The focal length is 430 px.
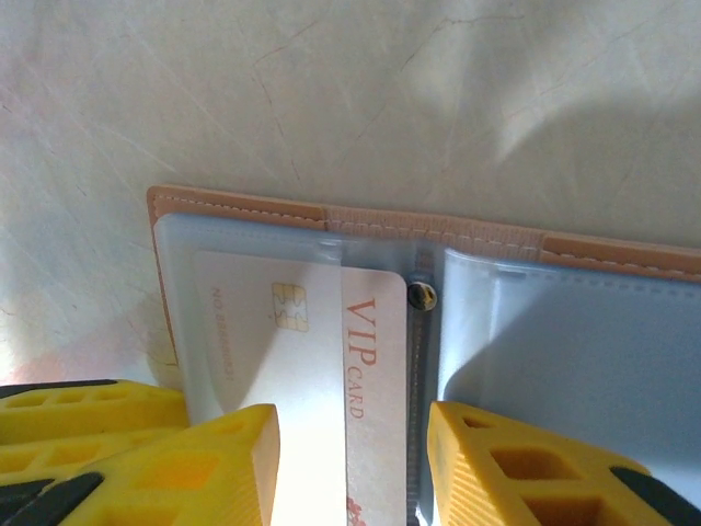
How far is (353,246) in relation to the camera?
0.091 m

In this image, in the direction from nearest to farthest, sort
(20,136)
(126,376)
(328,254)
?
(328,254)
(20,136)
(126,376)

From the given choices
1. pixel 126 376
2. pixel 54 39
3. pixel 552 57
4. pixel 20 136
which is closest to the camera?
pixel 552 57

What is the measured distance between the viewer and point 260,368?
0.110 meters

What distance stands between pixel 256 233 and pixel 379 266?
0.095 ft

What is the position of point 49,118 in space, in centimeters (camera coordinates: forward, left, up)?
(13.2, 9.2, 4.5)

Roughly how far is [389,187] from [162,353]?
4.07 inches

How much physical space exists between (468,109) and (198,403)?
0.106 meters

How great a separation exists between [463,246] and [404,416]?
4.1cm

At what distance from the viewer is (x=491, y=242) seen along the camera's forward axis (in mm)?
82

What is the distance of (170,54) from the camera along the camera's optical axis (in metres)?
0.103

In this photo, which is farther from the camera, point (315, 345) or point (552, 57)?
point (315, 345)

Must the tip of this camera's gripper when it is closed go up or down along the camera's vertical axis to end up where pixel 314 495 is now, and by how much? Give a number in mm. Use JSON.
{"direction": "down", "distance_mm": 29}

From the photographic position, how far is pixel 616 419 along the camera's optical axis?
0.079 m

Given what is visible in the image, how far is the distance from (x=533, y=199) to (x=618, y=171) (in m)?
0.013

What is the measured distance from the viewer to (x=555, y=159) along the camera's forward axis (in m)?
0.073

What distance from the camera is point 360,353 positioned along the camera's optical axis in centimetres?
9.6

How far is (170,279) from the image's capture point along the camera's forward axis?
0.366ft

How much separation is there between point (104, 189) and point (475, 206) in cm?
11.1

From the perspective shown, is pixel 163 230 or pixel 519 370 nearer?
pixel 519 370

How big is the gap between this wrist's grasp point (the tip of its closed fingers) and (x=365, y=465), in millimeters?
21

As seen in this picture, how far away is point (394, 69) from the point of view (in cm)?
8.0

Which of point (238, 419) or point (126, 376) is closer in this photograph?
point (238, 419)

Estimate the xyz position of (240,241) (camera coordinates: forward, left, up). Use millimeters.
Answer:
(99, 24, 5)

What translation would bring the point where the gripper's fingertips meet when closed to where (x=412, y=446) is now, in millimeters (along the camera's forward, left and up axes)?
(9, -14, -8)

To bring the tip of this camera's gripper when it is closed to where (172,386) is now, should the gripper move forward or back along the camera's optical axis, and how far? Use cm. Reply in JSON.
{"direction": "forward", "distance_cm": 5.8}

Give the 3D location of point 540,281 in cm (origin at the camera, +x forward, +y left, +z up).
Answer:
(7.7, -3.5, -0.3)
